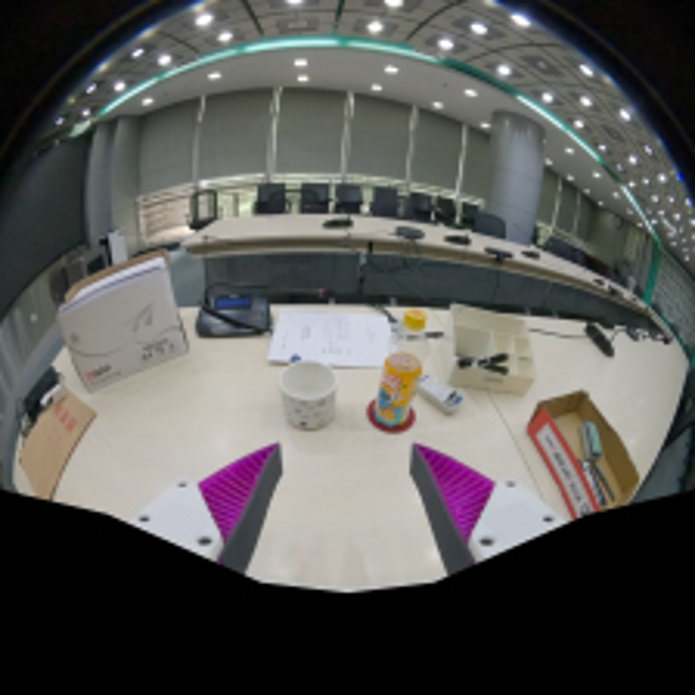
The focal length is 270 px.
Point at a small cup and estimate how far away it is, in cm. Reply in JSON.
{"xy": [308, 386], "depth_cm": 50.0}
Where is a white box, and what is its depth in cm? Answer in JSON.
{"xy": [119, 321], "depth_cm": 41.8}
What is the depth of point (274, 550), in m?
0.271
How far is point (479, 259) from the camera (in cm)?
180.2
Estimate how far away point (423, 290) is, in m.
2.131
